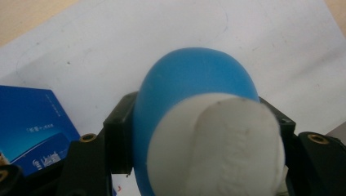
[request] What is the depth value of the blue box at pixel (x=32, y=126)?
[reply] roughly 0.249m
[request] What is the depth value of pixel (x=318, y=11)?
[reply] roughly 0.370m
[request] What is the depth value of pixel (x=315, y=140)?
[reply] roughly 0.073m
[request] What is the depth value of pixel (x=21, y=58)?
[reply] roughly 0.344m
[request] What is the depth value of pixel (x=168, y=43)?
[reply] roughly 0.356m
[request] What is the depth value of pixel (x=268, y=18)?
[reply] roughly 0.366m
